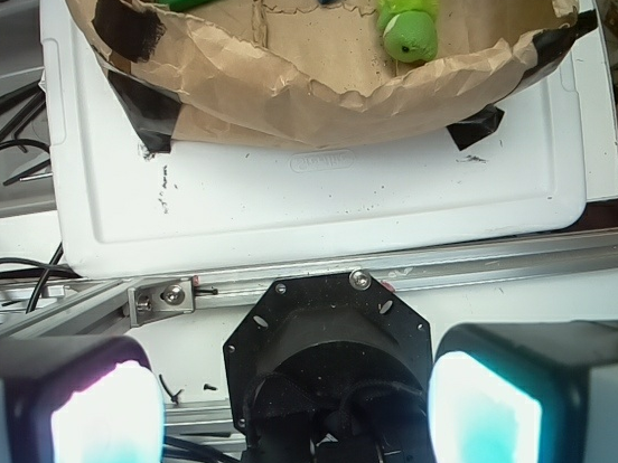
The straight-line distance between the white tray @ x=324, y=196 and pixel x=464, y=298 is 5.4 in.
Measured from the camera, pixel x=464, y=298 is 11.7 in away.
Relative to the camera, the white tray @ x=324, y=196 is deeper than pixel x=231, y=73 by 4.9 in.
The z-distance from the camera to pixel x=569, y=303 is 12.2 in.
